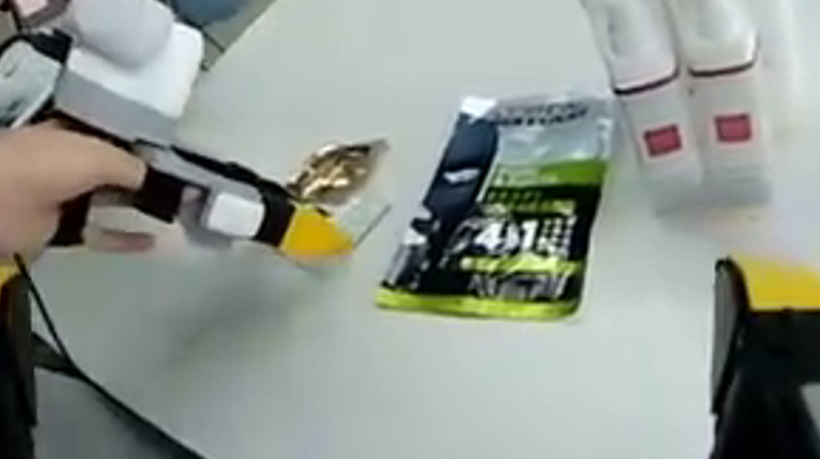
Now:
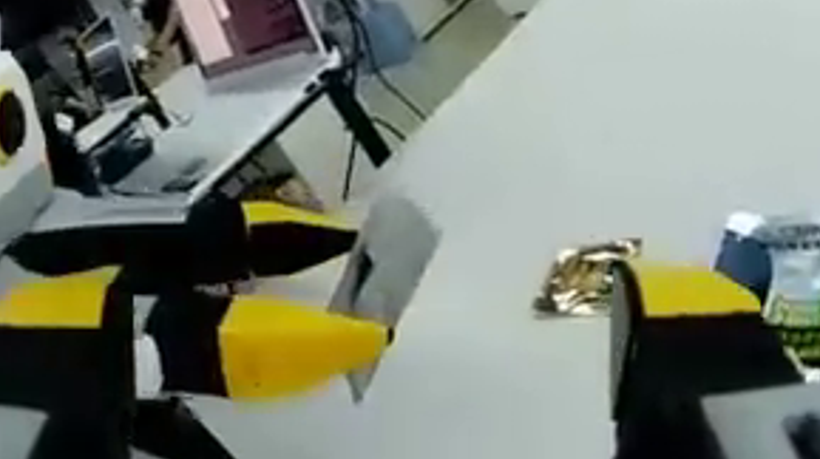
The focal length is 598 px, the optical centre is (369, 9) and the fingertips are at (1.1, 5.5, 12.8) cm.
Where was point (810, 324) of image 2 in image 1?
[528, 184]
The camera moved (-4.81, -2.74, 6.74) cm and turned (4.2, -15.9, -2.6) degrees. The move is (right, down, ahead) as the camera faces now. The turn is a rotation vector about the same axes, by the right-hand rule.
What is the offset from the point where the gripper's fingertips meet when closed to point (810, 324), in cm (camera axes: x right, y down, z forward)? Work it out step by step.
Same point in image 1: (528, 184)
Lens distortion: too large to triangulate
Depth by eye ≈ 19.5 cm
Right of the camera ≈ 20.9 cm
Down from the camera ≈ 14.9 cm
Offset = (right, down, depth) − fingertips = (20.9, 14.9, 19.5) − (1.1, 5.5, 12.8) = (19.8, 9.4, 6.7) cm
Between the fingers? no
